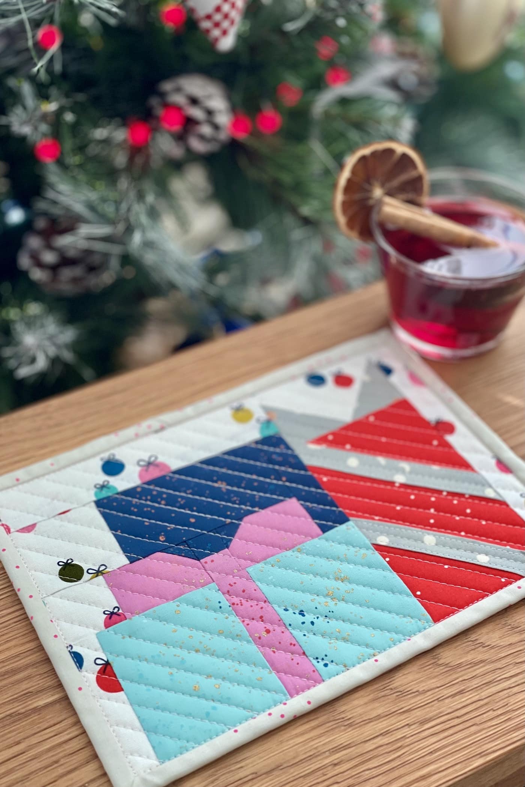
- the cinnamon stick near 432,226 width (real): 1.4 cm
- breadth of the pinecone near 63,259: 6.1 cm
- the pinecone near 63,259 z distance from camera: 70.5 cm
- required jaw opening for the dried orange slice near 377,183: 6.0 cm
